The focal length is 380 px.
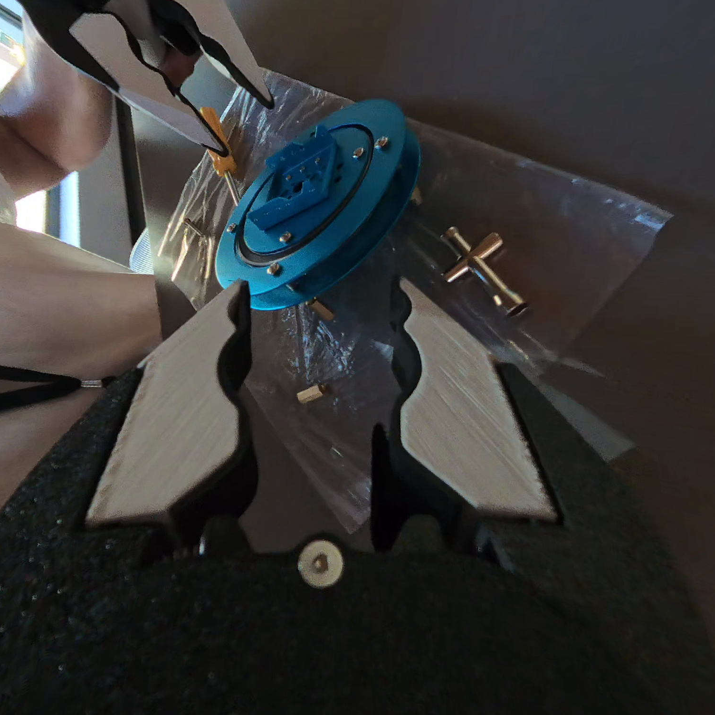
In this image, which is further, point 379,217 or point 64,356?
point 64,356

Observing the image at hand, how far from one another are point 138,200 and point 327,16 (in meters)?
2.42

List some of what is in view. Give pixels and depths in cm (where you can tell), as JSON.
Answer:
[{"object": "sheet", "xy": [561, 233], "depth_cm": 14.6}, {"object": "brass standoff", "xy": [311, 393], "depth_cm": 19.8}, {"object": "screwdriver", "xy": [225, 166]}, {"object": "disc", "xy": [387, 140], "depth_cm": 15.3}]

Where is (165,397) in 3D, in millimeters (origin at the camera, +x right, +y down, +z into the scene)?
(-42, 8, 81)

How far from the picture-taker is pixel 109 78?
18.6 centimetres

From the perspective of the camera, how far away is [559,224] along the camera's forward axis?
0.15m

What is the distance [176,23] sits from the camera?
8.07 inches

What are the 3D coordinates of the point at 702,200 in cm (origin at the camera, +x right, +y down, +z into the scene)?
(10.7, -5.0, 12.5)

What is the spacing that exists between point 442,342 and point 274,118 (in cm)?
24.1

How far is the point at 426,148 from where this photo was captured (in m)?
0.18

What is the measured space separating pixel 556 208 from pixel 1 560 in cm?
18.0

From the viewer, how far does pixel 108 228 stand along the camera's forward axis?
74.48 inches

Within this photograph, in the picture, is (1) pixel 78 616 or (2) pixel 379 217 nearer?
(1) pixel 78 616

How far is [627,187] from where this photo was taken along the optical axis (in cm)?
13.6

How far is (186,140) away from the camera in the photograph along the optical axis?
0.33 metres

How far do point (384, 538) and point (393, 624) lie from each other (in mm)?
131

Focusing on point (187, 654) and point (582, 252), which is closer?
point (187, 654)

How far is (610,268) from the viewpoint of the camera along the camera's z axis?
136mm
